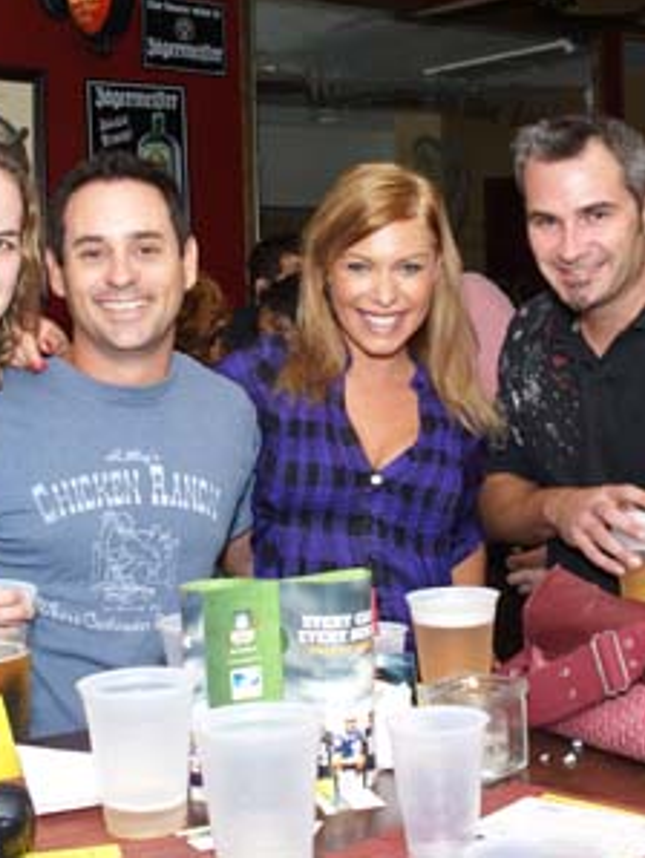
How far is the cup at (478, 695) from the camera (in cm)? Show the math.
Edges: (489, 673), (490, 785)
Physical span ≈ 9.9 cm
Apparent span = √((490 - 489)² + (785 - 673)²) = 112 px
Focal length ≈ 1440 px
Distance = focal length · physical span / apparent span = 1440 · 9.9 / 112 = 127.3 cm
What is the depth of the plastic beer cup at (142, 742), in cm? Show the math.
Edges: (135, 667), (135, 839)
Physical span ≈ 13.5 cm
Apparent span = 839 - 667 = 172 px
Distance = focal length · physical span / apparent span = 1440 · 13.5 / 172 = 113.0 cm
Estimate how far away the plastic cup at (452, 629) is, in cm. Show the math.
Edges: (452, 585), (452, 678)
Physical span ≈ 9.5 cm
Apparent span = 678 - 585 = 93 px
Distance = focal length · physical span / apparent span = 1440 · 9.5 / 93 = 147.1 cm
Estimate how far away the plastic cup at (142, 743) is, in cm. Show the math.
Edges: (133, 668), (155, 838)
Physical span ≈ 13.5 cm
Apparent span = √((155 - 133)² + (838 - 668)²) = 171 px
Distance = focal length · physical span / apparent span = 1440 · 13.5 / 171 = 113.7 cm
